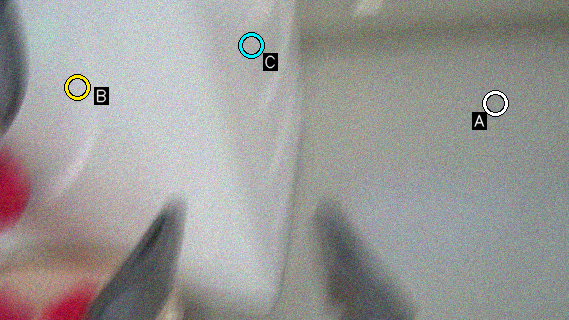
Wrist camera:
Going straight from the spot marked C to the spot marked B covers 5.9 in.
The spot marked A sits 31.2 in from the camera.
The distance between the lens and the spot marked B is 9.4 in.
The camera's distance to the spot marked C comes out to 11.7 in.
